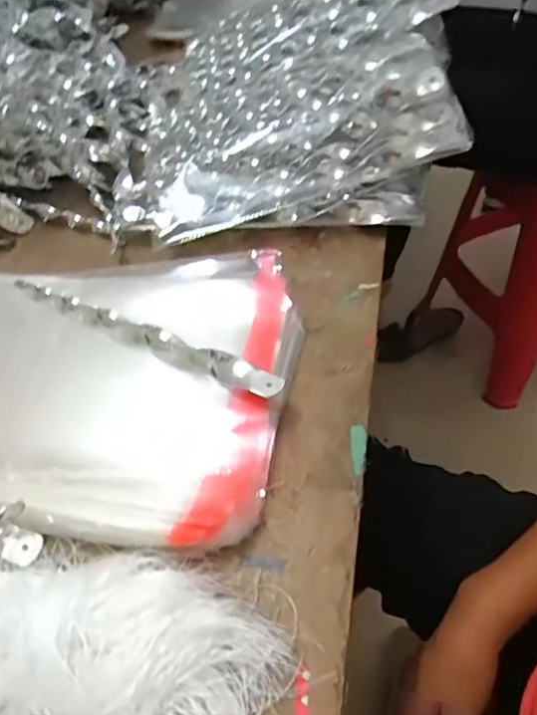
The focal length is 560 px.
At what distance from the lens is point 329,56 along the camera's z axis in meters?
0.630

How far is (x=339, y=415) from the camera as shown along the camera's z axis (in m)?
0.424

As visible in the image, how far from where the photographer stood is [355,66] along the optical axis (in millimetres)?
595

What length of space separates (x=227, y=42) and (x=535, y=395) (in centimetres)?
120.3

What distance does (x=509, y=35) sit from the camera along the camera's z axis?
0.918m

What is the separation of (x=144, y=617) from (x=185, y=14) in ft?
3.509

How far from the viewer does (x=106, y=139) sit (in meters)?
0.667

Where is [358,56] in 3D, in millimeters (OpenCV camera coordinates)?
(90, -300, 599)

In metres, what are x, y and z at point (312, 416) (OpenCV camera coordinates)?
(0.034, 0.047, 0.430)

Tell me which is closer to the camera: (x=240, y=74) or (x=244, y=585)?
(x=244, y=585)

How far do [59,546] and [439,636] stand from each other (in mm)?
286

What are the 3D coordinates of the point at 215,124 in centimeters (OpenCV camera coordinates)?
(-5.6, -24.1, 61.8)

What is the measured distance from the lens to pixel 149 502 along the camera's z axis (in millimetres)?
373

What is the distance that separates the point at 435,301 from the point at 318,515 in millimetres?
1114

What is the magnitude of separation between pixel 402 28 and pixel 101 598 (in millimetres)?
638

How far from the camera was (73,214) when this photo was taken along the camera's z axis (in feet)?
2.062

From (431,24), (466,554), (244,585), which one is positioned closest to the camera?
(244,585)

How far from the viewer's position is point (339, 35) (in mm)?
635

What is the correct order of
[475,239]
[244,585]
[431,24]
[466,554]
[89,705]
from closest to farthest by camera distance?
[89,705]
[244,585]
[466,554]
[431,24]
[475,239]

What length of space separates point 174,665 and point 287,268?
351 millimetres

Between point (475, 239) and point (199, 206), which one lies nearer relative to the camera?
point (199, 206)

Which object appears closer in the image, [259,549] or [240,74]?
[259,549]

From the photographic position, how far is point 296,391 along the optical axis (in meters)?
0.446
